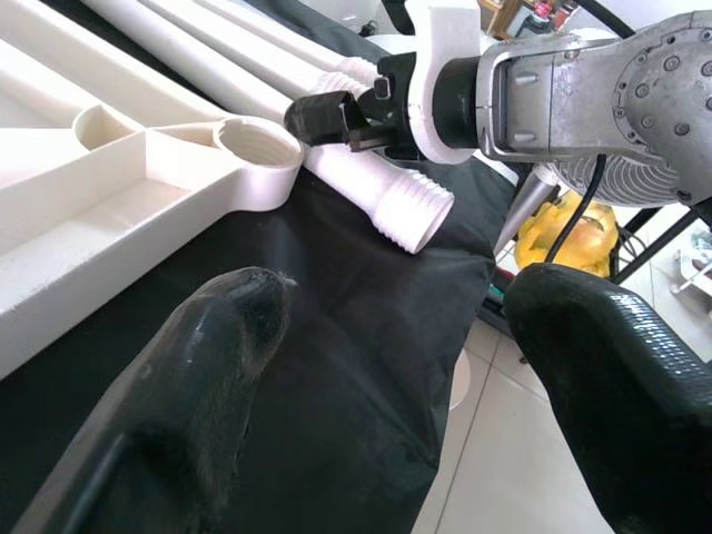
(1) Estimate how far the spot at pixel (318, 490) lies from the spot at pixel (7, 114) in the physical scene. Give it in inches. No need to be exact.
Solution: 10 inches
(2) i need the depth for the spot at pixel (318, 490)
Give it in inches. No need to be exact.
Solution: 8 inches
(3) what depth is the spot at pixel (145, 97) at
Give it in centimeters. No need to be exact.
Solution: 28 centimeters
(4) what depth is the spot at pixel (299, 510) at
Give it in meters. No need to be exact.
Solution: 0.19 meters
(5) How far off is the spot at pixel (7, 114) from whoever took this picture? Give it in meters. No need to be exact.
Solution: 0.25 meters
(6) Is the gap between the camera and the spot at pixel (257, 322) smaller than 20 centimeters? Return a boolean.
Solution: True
